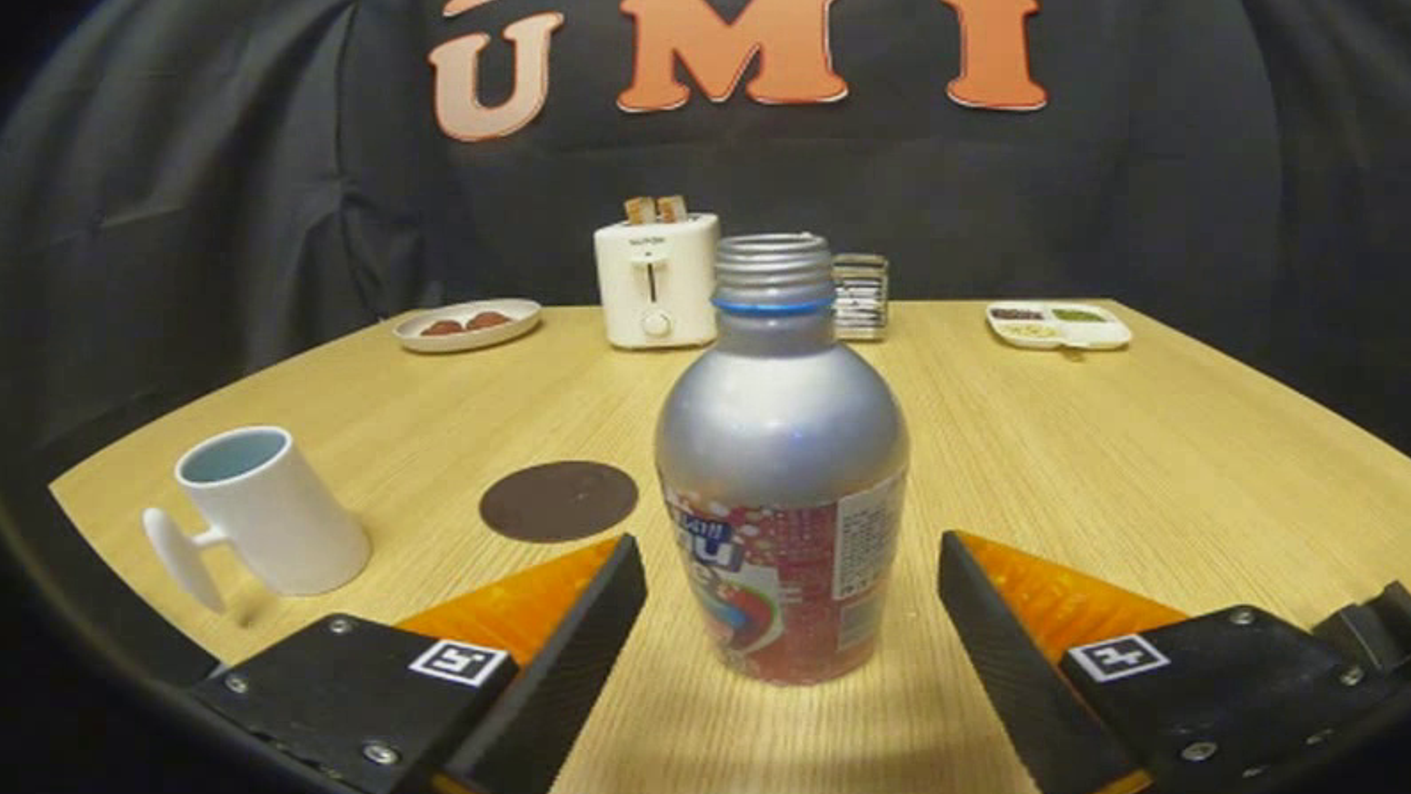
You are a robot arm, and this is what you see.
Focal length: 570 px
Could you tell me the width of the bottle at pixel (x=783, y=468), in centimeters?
The physical width of the bottle at pixel (x=783, y=468) comes out to 6.9 centimeters.

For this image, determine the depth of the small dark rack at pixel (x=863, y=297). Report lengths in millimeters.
The small dark rack at pixel (x=863, y=297) has a depth from the camera of 659 millimeters.

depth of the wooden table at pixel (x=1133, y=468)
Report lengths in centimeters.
Looking through the camera, the wooden table at pixel (x=1133, y=468) is about 32.9 centimeters away.

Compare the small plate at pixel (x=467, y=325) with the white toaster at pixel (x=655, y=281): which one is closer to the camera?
Between the small plate at pixel (x=467, y=325) and the white toaster at pixel (x=655, y=281), the one that comes first in depth is the white toaster.

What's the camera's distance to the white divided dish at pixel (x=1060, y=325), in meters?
From the lens, the white divided dish at pixel (x=1060, y=325) is about 0.613 meters away.

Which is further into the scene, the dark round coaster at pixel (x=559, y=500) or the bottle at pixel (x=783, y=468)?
As for the dark round coaster at pixel (x=559, y=500) and the bottle at pixel (x=783, y=468), the farther away is the dark round coaster.

